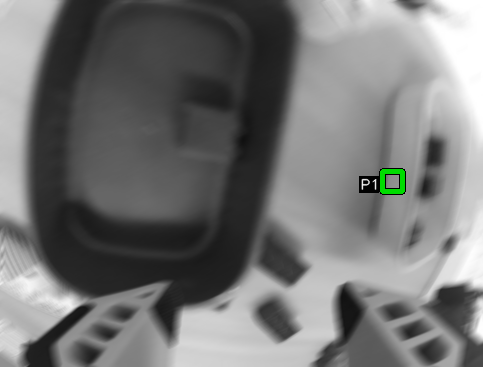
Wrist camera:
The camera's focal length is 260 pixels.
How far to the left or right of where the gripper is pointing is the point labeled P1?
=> The lateral offset of the point labeled P1 from the gripper fingertips is 172 millimeters right.
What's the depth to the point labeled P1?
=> The point labeled P1 appears at a camera distance of 272 millimeters.
